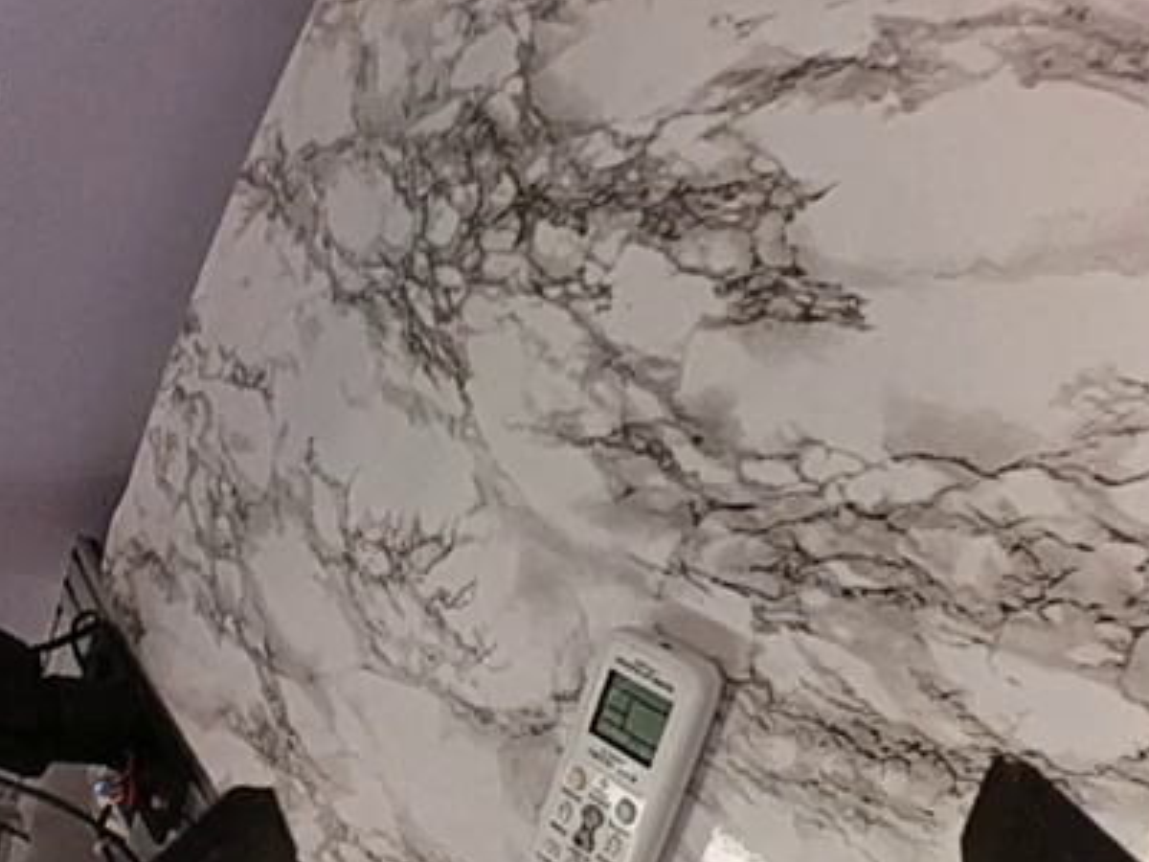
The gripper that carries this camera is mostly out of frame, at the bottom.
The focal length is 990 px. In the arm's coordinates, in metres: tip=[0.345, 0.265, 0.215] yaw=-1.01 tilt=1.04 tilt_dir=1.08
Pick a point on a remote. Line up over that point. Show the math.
Remote: at (650, 696)
Going straight down, the gripper lands at: (1099, 730)
Error right in the picture: about -0.146 m
Error up in the picture: about 0.020 m
Picture right, in the arm's axes = (cos(yaw), sin(yaw)) = (cos(-1.01), sin(-1.01)) = (0.532, -0.847)
Picture up, in the arm's axes = (-sin(yaw), cos(yaw)) = (0.847, 0.532)
Move = error right * picture right + error up * picture up = -0.146 * (0.532, -0.847) + 0.020 * (0.847, 0.532) = (-0.061, 0.134) m
New position = tip + move = (0.345, 0.265) + (-0.061, 0.134) = (0.284, 0.399) m
Distance to move = sqrt((-0.061)^2 + 0.134^2) = 0.147 m
Lined up already (within 0.02 m)? 0.147 >= 0.02, so no
